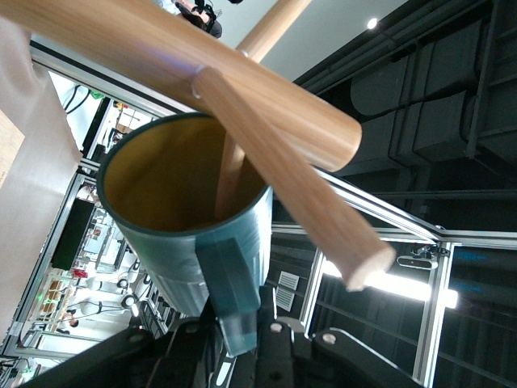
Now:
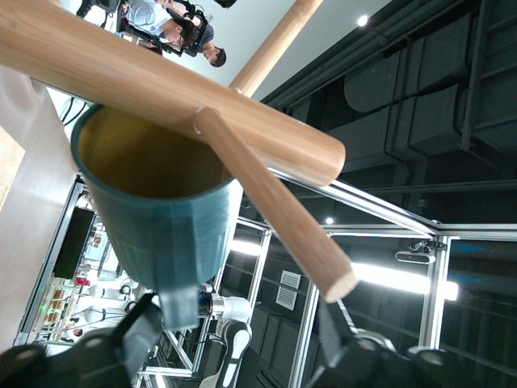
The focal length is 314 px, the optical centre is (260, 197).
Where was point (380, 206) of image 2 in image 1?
[383, 209]
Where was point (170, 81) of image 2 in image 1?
[166, 32]
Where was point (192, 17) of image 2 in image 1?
[201, 12]
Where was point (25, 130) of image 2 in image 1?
[25, 115]
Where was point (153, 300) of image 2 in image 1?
moved
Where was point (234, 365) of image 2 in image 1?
[228, 364]
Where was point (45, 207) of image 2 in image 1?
[44, 196]
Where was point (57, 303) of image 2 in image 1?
[54, 294]
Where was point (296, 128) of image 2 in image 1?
[308, 99]
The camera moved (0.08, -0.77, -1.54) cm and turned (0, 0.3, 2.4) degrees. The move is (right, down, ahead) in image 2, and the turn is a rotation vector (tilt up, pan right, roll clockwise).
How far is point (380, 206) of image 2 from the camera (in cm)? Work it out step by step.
In image 1: (383, 209)
Lens distortion: small
With the camera's turn undone = (383, 209) rotated by (0, -0.3, -2.4) degrees = (382, 204)
Parallax in x = 382 − 380 = 2 px, too small to triangulate
Depth ≈ 89.5 cm
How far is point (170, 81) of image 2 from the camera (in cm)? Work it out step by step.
In image 1: (166, 32)
Lens distortion: small
With the camera's turn undone = (166, 32) rotated by (0, -0.3, -2.4) degrees = (157, 36)
Parallax in y = 36 − 81 = -45 px
Pixels from centre = 36 − 197 = -161 px
Depth = (focal length × move down − pixels from centre × move ahead) / parallax = (314 × (-0.77) − (-161) × (-1.54)) / (-45) = (-241.78 − 247.94) / (-45) = -489.72 / (-45) = 10.9 cm
